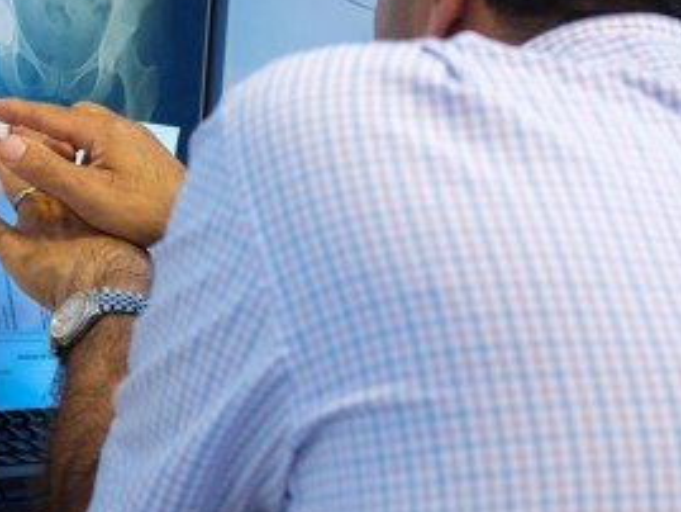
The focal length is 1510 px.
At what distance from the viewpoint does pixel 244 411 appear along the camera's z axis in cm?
69

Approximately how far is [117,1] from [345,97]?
614 mm

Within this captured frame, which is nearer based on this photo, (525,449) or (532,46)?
(525,449)

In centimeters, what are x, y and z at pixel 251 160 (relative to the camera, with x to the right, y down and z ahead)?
(-4, -4, 70)

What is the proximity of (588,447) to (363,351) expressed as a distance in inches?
4.0

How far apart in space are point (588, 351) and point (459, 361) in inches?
2.1

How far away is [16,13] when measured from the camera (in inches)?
46.0

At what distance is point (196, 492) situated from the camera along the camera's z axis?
718mm

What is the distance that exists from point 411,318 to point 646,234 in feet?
0.36

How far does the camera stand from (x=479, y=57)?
727 mm

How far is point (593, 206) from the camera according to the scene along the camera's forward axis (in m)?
0.67

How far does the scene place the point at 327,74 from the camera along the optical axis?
2.29 ft

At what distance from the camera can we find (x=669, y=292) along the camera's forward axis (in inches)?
25.9

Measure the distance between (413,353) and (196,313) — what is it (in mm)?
120

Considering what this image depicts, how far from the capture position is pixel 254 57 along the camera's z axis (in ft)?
5.38

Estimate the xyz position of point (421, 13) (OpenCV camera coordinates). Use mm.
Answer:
(47, -143, 899)

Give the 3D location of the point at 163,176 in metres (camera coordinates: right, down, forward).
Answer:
(-0.13, -0.06, 1.07)

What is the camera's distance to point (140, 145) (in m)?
1.08

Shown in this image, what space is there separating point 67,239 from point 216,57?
1.19 ft
